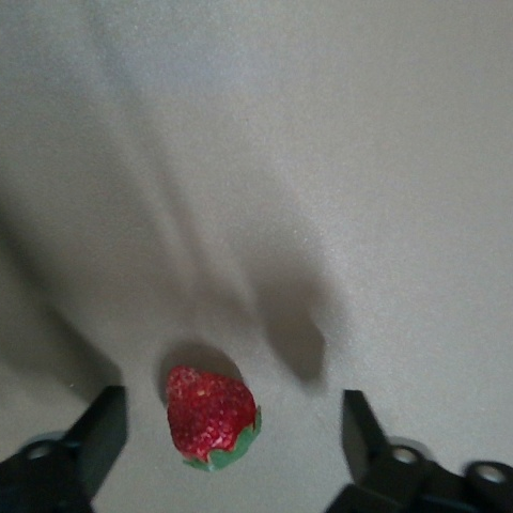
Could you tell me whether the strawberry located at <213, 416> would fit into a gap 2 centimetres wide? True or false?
false
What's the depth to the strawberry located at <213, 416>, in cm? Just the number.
13.3
